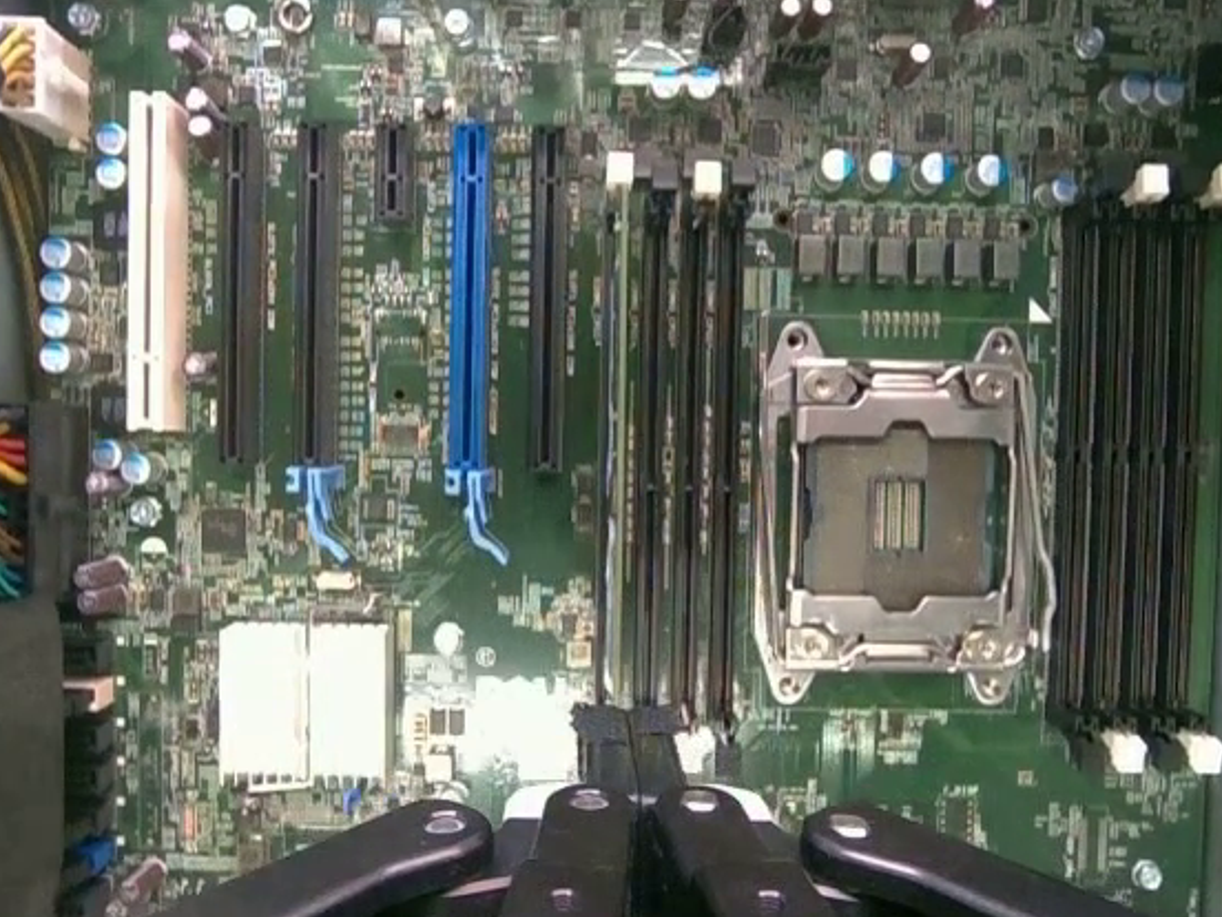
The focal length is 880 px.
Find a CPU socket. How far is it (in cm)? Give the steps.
Pixel: (897, 539)
Edge pixels: (904, 362), (904, 672)
Apparent span = 672 - 362 = 310 px
True span ≈ 8.3 cm
Depth = focal length · true span / apparent span = 880 · 8.3 / 310 = 23.6 cm
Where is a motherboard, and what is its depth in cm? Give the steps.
Pixel: (702, 335)
Edge pixels: (55, 393), (1219, 428)
Apparent span = √((1219 - 55)² + (428 - 393)²) = 1165 px
True span ≈ 31.6 cm
Depth = focal length · true span / apparent span = 880 · 31.6 / 1165 = 23.9 cm
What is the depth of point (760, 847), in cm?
9.8
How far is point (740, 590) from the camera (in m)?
0.23
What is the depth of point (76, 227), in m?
0.23
